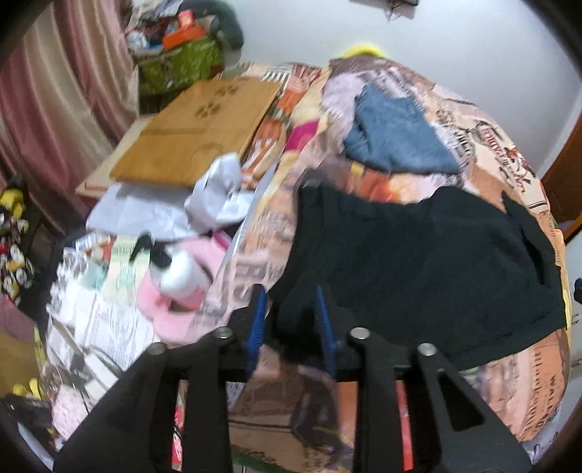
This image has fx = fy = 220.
In this picture, how far from the camera is pixel (131, 222), in centimetres? Answer: 41.8 cm
Compare the depth of pixel (323, 330) and pixel (349, 304). Which is farther? Answer: pixel (349, 304)
Where along the depth axis is pixel (216, 106), counting from the camera, in centimetres? Answer: 52.1 cm
Is pixel (388, 54) nearer the camera than pixel (232, 65), or is it the reverse? Answer: pixel (388, 54)
From where this photo was taken, how far away is pixel (369, 71), in centimetres? Answer: 55.4 cm
